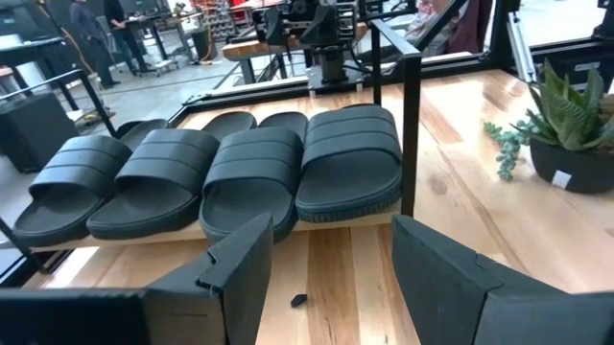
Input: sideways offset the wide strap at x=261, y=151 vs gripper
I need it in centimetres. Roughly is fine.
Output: Left by 6 centimetres
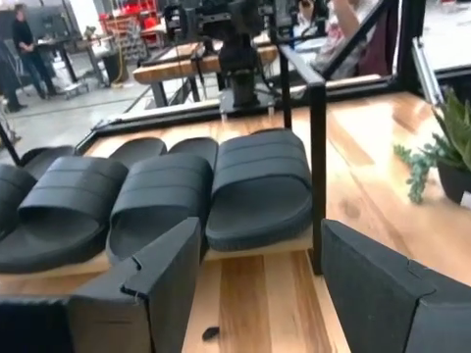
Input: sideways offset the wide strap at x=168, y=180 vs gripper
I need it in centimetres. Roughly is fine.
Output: Left by 7 centimetres
